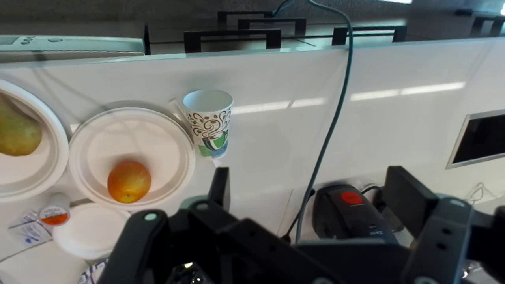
1. how long is the cup near [207, 103]
No need to be exact.
12 centimetres.
2. Width across the cup near [207, 103], please. No need to be exact.
7 centimetres.
